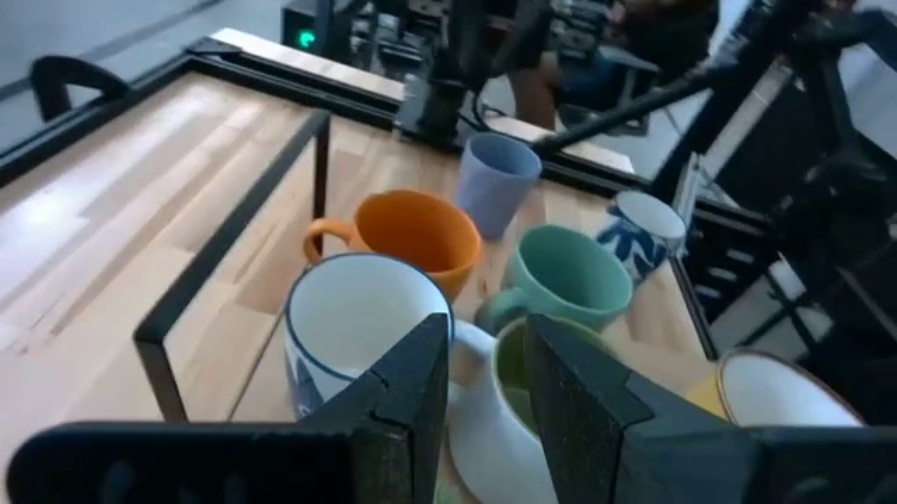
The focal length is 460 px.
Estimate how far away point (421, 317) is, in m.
0.246
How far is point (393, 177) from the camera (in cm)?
59.9
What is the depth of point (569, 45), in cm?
40.5
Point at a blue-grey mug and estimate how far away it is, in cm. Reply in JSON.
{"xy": [642, 233], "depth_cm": 46.4}
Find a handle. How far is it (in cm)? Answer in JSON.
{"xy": [325, 226], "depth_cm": 30.3}
